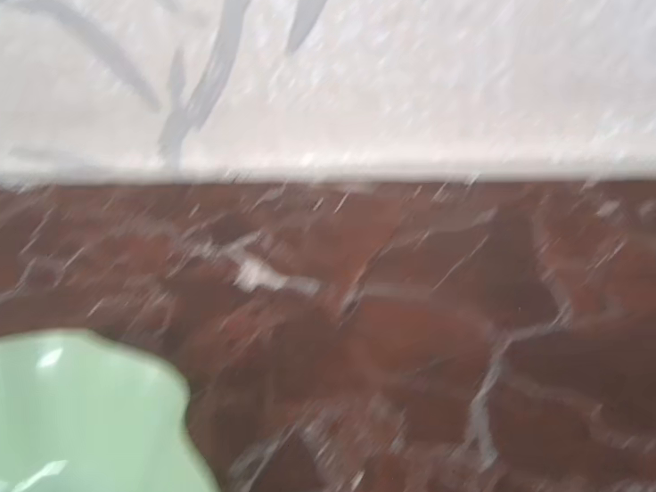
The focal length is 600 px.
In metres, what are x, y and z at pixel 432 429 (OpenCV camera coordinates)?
(0.060, 0.097, 0.345)

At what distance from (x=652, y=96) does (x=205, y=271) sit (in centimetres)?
36.8

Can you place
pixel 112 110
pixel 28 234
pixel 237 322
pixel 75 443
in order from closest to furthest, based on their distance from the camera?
pixel 75 443 < pixel 237 322 < pixel 28 234 < pixel 112 110

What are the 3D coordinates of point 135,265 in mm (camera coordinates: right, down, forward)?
(-147, 13, 468)

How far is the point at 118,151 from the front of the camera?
22.65 inches

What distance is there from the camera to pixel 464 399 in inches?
13.97

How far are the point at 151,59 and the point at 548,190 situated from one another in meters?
0.339

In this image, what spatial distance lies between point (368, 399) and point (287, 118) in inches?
10.03

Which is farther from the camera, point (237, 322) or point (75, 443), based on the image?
point (237, 322)

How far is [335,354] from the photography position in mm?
389

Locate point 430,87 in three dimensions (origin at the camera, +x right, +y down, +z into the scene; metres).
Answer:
(0.084, -0.121, 0.483)

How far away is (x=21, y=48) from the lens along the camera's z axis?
0.517 m

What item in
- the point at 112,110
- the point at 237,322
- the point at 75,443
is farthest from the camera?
the point at 112,110

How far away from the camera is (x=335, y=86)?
495mm

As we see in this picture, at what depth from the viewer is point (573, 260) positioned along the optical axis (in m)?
0.411

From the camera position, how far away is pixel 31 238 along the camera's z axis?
507 mm

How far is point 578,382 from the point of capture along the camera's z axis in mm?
351

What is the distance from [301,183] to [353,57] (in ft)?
0.345

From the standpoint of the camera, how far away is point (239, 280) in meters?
0.444

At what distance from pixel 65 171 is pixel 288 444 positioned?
378 mm

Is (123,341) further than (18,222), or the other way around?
(18,222)

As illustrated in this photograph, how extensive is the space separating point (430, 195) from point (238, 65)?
187 millimetres
